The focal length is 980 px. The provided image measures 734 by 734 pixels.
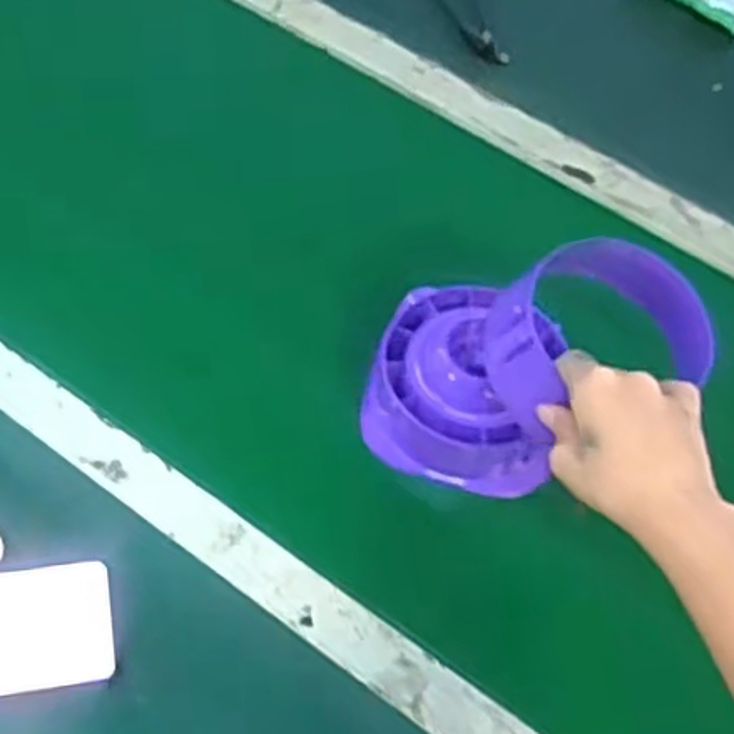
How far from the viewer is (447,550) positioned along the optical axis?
0.83 metres

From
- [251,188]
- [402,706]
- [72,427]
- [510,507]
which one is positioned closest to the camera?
[402,706]

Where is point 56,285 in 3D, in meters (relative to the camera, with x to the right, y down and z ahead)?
(-0.274, -0.072, 0.852)

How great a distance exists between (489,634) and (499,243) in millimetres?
329

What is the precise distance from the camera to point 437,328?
0.67 meters

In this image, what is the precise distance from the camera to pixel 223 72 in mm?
876

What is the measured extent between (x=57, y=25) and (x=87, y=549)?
481 millimetres

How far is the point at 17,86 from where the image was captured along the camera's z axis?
0.83 meters

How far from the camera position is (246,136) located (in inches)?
34.61

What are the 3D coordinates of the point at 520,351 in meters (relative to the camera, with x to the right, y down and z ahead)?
(0.087, -0.008, 0.567)

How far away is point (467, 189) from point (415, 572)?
330 mm

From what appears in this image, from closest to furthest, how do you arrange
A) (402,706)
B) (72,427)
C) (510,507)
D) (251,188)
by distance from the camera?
(402,706), (72,427), (510,507), (251,188)

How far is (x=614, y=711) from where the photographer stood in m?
0.77

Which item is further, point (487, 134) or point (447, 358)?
point (487, 134)

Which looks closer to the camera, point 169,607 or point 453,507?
point 169,607

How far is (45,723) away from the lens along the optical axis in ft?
1.81

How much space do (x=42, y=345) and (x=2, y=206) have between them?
122 millimetres

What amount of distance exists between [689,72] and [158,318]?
0.54 meters

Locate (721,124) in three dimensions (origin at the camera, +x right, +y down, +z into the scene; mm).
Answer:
(320, -218, 923)

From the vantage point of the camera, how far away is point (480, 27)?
2.995 ft

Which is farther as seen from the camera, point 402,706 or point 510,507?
point 510,507

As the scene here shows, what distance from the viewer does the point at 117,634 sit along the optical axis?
0.58 m

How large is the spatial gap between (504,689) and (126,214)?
1.716 feet
